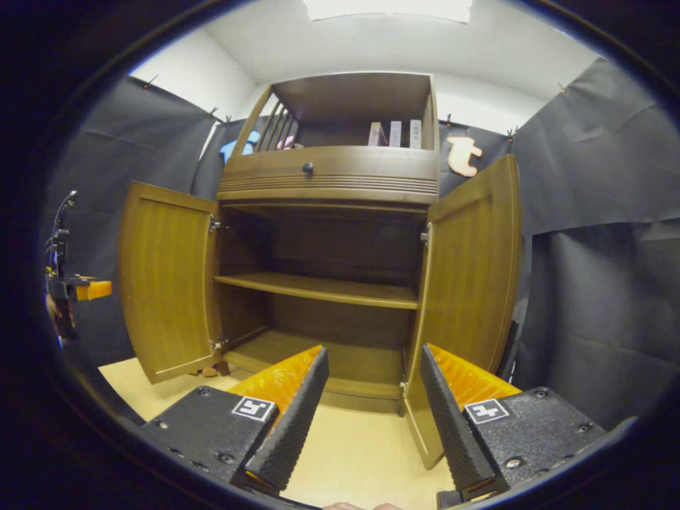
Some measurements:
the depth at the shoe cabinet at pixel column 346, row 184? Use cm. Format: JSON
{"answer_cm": 45.1}
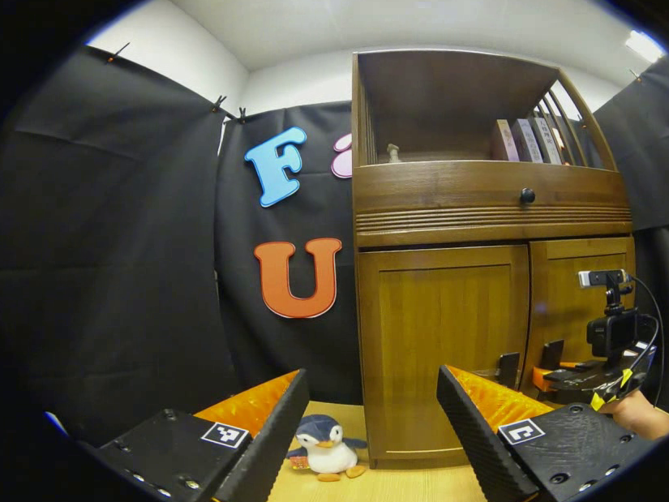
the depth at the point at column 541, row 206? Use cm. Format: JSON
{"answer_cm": 30.4}
